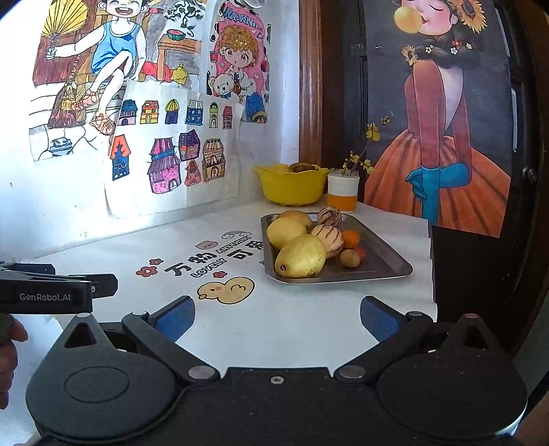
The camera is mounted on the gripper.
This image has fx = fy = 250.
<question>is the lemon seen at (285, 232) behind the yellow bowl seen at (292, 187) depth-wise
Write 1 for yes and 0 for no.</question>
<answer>0</answer>
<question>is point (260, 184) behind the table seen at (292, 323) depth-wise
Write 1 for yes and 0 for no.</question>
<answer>1</answer>
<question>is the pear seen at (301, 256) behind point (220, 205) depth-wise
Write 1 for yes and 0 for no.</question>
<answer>0</answer>
